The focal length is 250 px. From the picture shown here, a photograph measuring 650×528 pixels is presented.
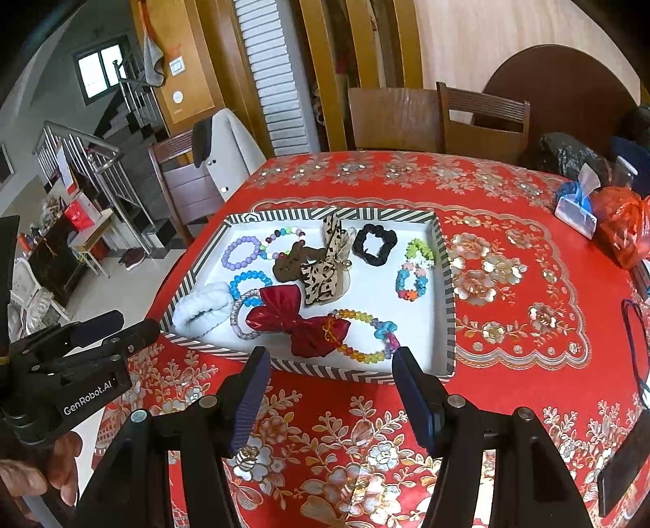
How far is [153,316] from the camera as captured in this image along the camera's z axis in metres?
0.323

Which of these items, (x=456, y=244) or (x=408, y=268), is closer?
(x=408, y=268)

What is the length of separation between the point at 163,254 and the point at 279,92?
64.41 inches

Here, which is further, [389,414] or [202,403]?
[389,414]

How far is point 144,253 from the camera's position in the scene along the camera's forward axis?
6.006 ft

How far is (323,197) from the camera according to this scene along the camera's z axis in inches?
17.41

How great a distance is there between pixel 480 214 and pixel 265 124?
103.1cm

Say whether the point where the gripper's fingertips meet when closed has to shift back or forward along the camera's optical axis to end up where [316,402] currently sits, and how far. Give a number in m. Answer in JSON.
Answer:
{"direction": "forward", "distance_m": 0.090}

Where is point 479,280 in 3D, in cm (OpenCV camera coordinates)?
(19.2, -1.0, 27.5)

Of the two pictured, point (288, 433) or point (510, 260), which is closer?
point (288, 433)

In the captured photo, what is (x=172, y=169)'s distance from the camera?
81.7 centimetres

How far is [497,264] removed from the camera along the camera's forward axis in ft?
0.936

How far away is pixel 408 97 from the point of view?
2.289 feet

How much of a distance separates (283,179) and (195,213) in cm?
62.3

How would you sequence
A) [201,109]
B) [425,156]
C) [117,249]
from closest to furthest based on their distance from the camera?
1. [425,156]
2. [201,109]
3. [117,249]

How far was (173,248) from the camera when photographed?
181.9cm

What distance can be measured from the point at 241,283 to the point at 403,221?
9.43 inches

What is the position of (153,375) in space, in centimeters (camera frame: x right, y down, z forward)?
(-22.9, 11.4, 25.7)

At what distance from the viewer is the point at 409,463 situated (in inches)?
6.64

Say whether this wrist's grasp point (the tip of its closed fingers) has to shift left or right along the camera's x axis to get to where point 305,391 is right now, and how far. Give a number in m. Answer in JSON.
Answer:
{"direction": "left", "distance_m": 0.022}

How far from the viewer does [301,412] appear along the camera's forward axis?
214 millimetres

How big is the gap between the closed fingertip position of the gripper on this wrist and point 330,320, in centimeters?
12.3

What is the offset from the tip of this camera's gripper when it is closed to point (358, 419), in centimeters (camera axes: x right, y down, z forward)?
(2.6, 8.2, 7.4)

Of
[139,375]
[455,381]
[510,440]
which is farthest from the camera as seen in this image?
[139,375]

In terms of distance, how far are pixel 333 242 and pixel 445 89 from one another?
2.620 ft

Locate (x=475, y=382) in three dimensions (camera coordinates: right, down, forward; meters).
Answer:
(0.144, 0.092, 0.202)

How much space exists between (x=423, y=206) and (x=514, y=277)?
192 mm
